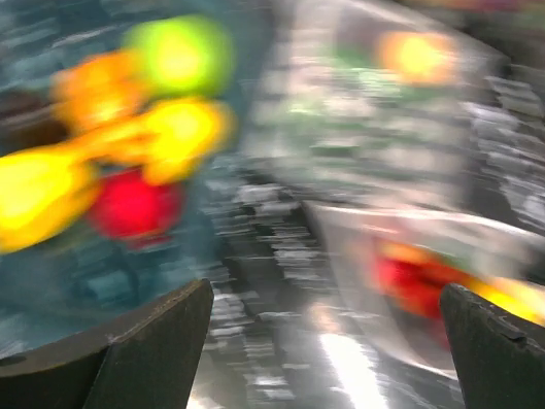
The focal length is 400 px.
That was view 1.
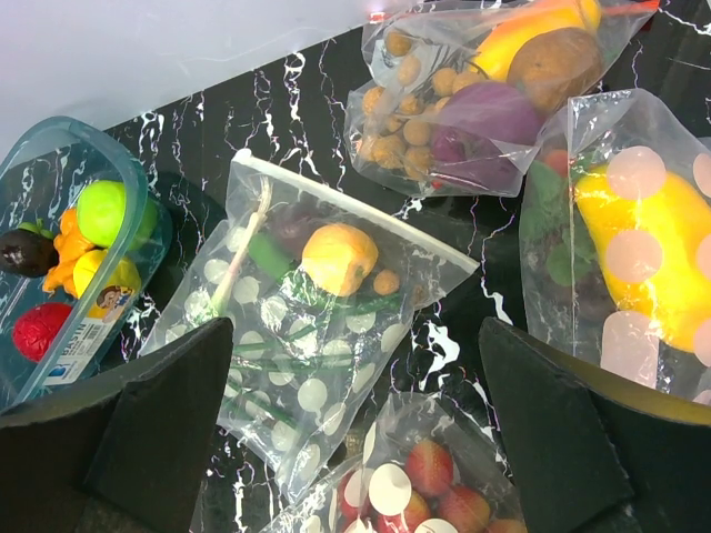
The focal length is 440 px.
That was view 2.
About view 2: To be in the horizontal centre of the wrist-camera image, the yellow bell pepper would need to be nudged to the left.
